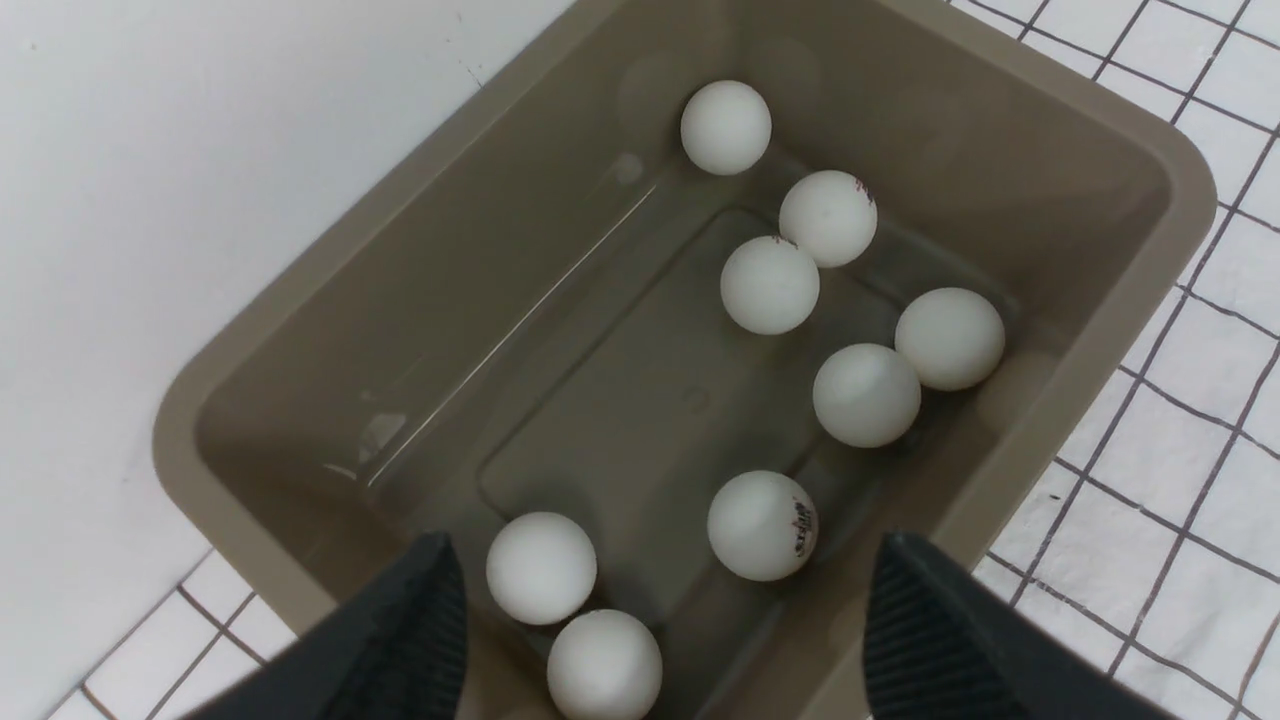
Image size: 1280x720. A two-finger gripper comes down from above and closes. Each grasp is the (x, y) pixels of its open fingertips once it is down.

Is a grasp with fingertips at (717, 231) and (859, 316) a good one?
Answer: Yes

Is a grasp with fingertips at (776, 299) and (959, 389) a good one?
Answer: No

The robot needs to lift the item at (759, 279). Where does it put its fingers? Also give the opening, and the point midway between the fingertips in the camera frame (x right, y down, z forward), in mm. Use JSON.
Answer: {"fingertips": [[744, 229], [847, 307]], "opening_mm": 60, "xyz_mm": [67, -46, 400]}

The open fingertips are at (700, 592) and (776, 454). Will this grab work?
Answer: Yes

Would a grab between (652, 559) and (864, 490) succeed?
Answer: No

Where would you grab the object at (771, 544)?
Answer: [[714, 602], [813, 472]]

